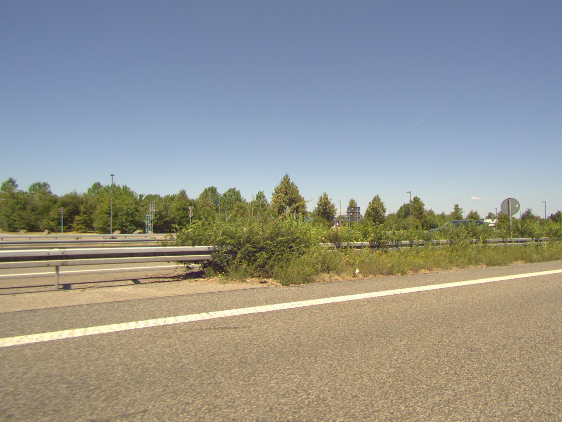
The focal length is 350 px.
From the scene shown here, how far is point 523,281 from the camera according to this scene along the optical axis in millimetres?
7988

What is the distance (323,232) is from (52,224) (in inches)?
1656

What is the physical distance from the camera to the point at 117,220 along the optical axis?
41201 mm

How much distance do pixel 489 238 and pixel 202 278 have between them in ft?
37.4

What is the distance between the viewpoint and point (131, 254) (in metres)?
7.21

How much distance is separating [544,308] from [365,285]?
3.07 meters

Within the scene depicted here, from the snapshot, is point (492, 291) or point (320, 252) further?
point (320, 252)

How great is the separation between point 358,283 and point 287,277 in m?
1.54

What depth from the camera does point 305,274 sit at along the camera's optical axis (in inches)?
303

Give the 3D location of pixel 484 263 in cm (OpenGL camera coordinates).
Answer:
(639, -160, -1075)

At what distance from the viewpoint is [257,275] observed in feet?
25.1

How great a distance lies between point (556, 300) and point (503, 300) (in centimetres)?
103

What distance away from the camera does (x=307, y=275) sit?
775 cm

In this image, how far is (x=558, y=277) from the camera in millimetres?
8473

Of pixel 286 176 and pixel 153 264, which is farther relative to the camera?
pixel 286 176

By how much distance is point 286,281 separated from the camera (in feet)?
24.2

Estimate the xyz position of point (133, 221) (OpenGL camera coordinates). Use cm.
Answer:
(-1773, -115, -4199)

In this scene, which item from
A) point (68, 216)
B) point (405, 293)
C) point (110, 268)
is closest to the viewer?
point (405, 293)

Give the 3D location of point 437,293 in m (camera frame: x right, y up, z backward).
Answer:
(3.01, -1.51, -6.56)

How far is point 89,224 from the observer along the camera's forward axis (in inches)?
1702

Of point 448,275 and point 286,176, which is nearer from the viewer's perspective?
point 448,275

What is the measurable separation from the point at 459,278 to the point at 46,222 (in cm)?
4585

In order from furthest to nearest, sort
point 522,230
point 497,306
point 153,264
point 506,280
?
1. point 522,230
2. point 153,264
3. point 506,280
4. point 497,306
